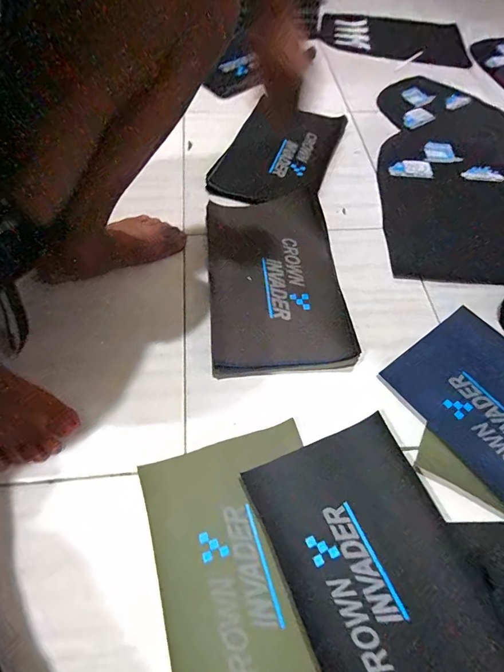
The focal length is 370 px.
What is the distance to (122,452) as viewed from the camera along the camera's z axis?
17.69 inches

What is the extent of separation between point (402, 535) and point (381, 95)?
107.3cm

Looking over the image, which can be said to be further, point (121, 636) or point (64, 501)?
point (64, 501)

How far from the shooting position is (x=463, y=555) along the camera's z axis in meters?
0.413

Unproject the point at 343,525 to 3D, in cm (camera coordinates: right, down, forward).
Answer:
(10.6, 21.9, 42.6)

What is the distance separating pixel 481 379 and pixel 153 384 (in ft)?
1.549

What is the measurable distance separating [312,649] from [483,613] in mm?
187

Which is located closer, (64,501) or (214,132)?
(64,501)

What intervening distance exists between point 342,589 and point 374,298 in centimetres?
41.7

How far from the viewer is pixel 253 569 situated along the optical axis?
0.400 metres

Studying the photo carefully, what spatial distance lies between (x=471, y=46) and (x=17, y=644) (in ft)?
5.680

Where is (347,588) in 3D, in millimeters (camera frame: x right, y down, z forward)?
(102, 271, 394)

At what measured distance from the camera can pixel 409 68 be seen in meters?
1.097

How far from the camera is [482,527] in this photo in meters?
0.433

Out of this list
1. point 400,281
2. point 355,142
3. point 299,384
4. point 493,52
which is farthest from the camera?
point 493,52

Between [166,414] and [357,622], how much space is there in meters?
0.311

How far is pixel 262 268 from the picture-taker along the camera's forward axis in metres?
0.619

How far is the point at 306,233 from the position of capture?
66.5cm

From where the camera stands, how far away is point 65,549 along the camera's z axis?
0.405 m

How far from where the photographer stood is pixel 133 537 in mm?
408

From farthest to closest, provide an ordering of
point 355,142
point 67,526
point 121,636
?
point 355,142 → point 67,526 → point 121,636

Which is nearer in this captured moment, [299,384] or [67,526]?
[67,526]

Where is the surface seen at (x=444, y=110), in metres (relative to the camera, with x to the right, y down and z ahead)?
(0.528, -0.620, 1.013)
